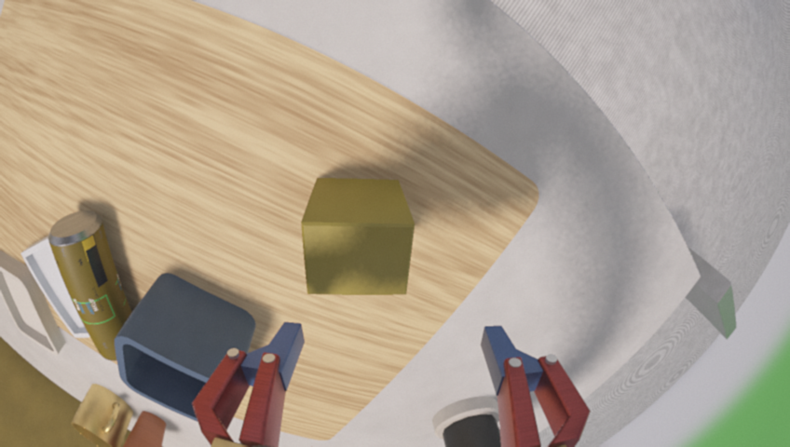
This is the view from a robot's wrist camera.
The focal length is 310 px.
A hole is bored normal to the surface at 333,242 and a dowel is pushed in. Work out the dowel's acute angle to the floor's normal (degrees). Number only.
0
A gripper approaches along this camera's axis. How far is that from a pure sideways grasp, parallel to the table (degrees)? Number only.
62
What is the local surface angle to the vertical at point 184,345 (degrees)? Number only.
0
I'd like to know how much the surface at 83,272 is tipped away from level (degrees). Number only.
43
